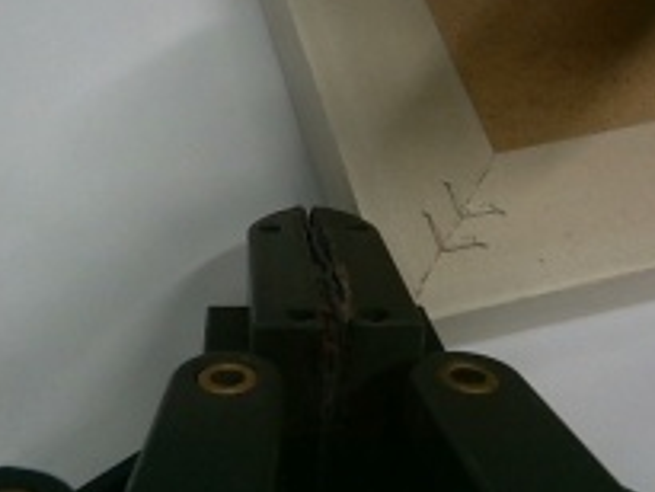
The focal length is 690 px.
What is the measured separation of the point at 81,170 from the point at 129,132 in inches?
0.49

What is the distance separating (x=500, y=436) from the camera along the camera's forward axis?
68 millimetres

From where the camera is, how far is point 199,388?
0.232 feet

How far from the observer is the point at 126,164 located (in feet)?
0.432

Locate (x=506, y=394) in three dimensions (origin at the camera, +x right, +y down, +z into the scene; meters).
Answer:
(0.018, 0.015, 0.074)

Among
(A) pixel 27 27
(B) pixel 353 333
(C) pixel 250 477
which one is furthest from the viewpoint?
(A) pixel 27 27

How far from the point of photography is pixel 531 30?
167mm

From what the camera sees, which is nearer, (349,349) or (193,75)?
(349,349)

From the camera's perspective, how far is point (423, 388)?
0.074 m

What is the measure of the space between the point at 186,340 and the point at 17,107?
60mm

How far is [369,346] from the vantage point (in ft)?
0.261

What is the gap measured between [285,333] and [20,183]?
7.5cm

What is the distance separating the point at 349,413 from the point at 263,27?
0.320 ft

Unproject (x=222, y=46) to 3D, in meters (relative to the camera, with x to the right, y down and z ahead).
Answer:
(-0.022, -0.042, 0.143)

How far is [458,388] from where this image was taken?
7.5 centimetres

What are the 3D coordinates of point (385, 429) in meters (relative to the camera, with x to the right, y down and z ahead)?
(0.006, 0.021, 0.082)

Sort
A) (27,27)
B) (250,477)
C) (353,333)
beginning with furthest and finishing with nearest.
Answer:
1. (27,27)
2. (353,333)
3. (250,477)

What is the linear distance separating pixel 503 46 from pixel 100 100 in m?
0.092

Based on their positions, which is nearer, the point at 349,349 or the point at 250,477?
the point at 250,477

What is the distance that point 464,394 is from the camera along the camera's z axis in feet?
0.242

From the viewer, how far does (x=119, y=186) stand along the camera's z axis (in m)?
0.130

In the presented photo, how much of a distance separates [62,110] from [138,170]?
2.1cm
